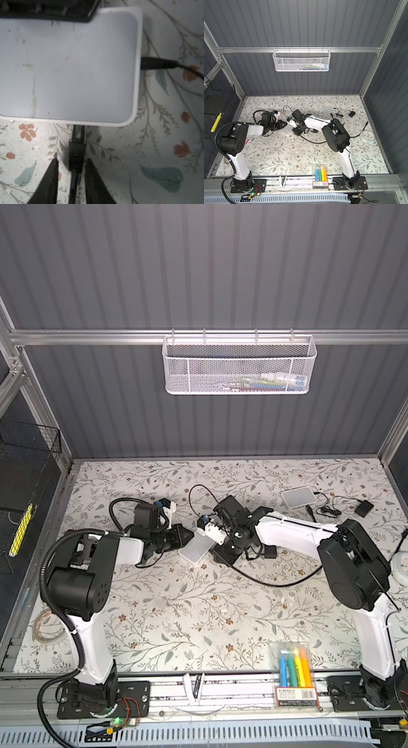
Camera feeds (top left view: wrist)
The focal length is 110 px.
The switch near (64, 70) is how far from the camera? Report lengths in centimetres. 7.3 centimetres.
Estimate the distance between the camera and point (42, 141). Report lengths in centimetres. 9.5 centimetres.
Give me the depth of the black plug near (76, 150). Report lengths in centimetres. 8.8 centimetres.
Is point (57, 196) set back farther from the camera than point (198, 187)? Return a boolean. False
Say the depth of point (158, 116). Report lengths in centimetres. 10.7 centimetres.
